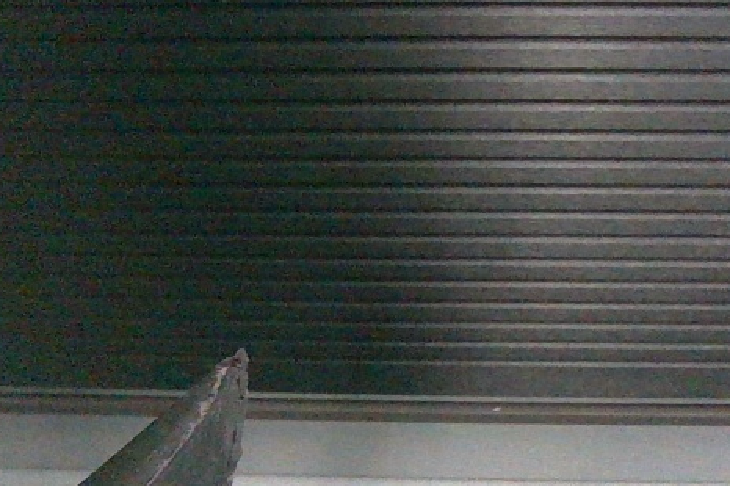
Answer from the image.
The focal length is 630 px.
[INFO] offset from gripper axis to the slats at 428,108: 2.5 cm to the left and 8.1 cm down
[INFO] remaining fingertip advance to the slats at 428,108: 36.0 cm
